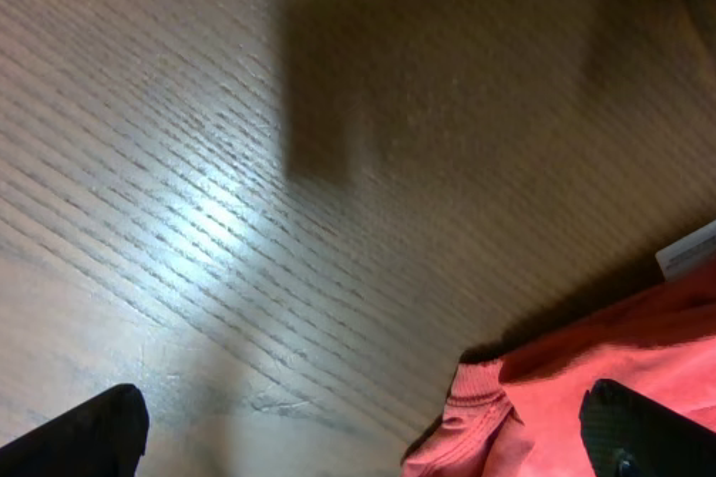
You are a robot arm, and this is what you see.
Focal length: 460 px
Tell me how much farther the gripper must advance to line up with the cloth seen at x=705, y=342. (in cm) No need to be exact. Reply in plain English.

To be level with the cloth seen at x=705, y=342, the gripper must still advance 5 cm.

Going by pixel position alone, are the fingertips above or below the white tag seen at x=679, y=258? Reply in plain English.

In the frame, the fingertips are below the white tag seen at x=679, y=258.

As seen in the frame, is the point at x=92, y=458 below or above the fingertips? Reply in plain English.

The point at x=92, y=458 appears below the fingertips in the frame.

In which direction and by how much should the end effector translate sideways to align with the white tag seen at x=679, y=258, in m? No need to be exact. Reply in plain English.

The lateral shift required before the jaws line up with the white tag seen at x=679, y=258 is 0.12 m right.

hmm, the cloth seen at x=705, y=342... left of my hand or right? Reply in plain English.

The cloth seen at x=705, y=342 is positioned to the gripper's right.

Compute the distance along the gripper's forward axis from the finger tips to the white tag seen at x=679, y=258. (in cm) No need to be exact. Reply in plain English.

The gripper's remaining advance to be level with the white tag seen at x=679, y=258 is 8 cm.

